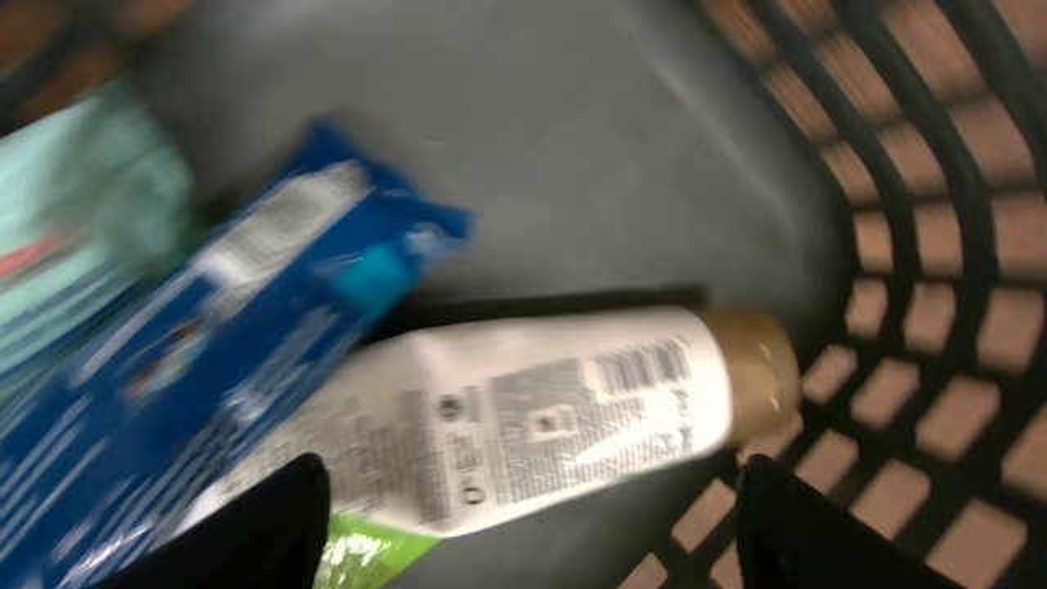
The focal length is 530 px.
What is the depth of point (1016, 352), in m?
0.15
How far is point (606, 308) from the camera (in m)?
0.20
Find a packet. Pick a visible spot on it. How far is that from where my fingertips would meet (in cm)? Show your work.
Where the fingertips would meet: pixel (520, 484), depth ≈ 9.5 cm
Packet: pixel (161, 403), depth ≈ 12.6 cm
Forward = object depth − fingertip depth = 12.6 − 9.5 = 3.1 cm
Right of the fingertips ≈ -8.6 cm
Down from the fingertips ≈ -0.8 cm
Straight-line distance = √(forward² + right² + down²) = √(3.1² + (-8.6)² + (-0.8)²) = 9.2 cm
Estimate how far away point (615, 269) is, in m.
0.20
